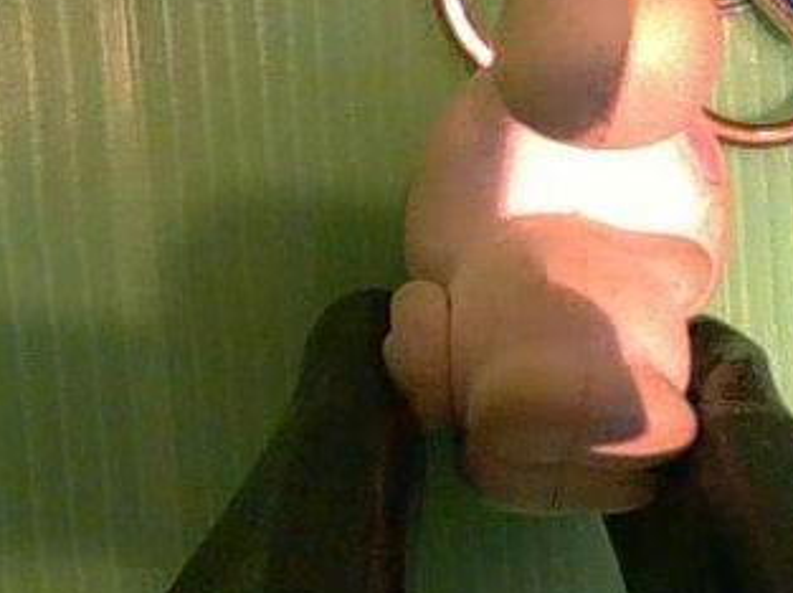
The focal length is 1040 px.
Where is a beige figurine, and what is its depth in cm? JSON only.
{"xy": [568, 196], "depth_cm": 8.3}
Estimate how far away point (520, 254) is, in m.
0.083
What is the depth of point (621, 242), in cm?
8.3
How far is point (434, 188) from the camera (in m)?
0.089
